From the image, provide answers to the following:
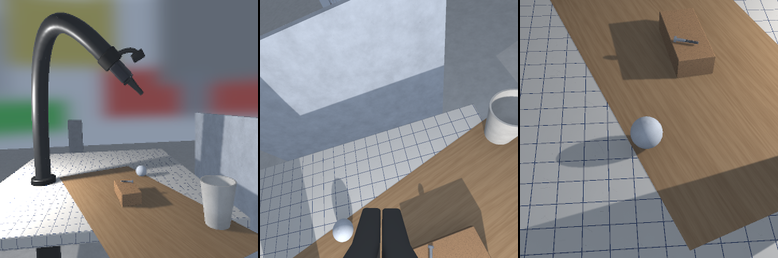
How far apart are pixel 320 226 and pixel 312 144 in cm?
56.9

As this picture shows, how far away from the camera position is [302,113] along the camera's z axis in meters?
0.682

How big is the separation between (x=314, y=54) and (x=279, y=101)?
241 mm

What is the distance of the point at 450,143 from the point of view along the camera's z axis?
0.420 m

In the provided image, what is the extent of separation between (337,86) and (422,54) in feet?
0.979

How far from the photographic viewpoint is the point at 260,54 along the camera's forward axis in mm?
452

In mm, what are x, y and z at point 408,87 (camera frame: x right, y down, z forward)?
(78, -159, 685)

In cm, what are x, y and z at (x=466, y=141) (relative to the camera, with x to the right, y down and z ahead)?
(17.6, 2.7, 41.3)

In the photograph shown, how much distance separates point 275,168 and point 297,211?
6.20 inches

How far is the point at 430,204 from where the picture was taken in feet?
1.218

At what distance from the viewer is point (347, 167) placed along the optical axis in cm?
45.4

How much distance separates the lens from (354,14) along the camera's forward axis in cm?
42.4

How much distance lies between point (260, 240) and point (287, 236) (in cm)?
7.8

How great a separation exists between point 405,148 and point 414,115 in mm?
446

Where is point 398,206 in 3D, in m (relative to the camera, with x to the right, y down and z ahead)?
(0.019, 0.166, 0.383)

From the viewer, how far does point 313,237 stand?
39.5 cm

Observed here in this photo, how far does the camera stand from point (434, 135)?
0.437 meters

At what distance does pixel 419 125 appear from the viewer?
460 mm
